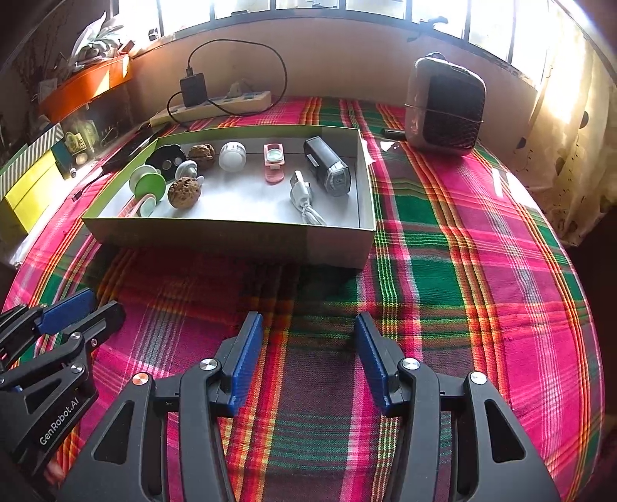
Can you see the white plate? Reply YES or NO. NO
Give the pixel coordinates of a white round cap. (232, 155)
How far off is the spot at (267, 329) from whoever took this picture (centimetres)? 12.6 cm
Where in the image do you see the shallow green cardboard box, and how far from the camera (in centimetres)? (231, 239), 13.9 cm
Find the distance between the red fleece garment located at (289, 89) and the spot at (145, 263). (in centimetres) I can't find the red fleece garment in this picture.
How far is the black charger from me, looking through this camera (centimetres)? 33.7 cm
